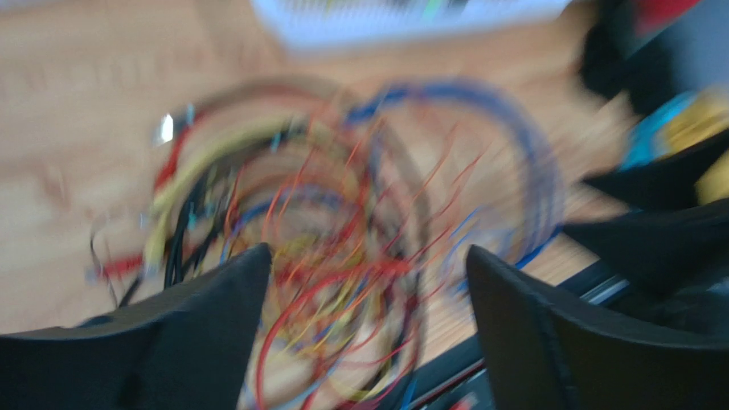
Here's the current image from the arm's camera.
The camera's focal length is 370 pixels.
please estimate depth for the surface at (240, 195) 35 centimetres
How much is the distance from the surface at (537, 274) to the surface at (334, 257)? 26 centimetres
Depth of the surface at (334, 257) from the viewer? 37 centimetres
The surface at (517, 93) or the surface at (110, 109), farther from camera? the surface at (517, 93)
In this picture, how far from the camera is the surface at (436, 369)? 40 centimetres
